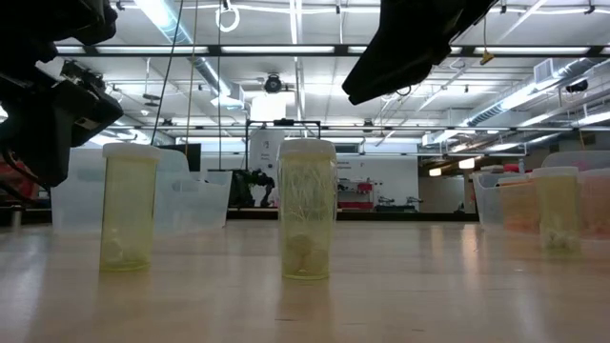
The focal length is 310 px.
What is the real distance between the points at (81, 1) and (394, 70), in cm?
22.7
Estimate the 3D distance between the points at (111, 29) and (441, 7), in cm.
23.8
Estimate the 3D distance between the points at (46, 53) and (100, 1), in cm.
5.4
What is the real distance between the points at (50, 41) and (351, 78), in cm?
23.2
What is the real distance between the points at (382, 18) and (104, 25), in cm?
21.3
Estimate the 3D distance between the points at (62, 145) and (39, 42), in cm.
7.9
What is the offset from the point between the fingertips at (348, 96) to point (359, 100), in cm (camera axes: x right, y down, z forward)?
1.6, -0.2, 2.3
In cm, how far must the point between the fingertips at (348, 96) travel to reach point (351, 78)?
3.5
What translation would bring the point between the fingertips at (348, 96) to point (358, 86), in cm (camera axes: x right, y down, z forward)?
0.4, -0.1, -3.6
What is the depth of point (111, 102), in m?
0.259
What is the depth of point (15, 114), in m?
0.211
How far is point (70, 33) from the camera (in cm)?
21.7
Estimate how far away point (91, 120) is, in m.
0.270
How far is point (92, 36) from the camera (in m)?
0.232
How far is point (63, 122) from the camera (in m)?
0.209
